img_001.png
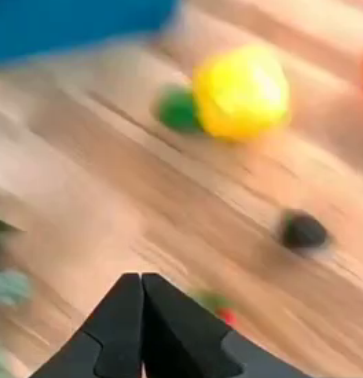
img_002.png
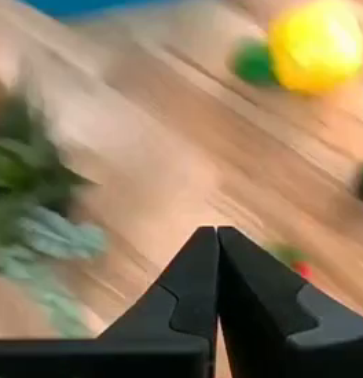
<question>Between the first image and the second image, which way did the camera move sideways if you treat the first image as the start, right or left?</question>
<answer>left</answer>
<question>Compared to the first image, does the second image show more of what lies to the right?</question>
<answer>no</answer>
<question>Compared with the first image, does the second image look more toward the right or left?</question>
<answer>left</answer>
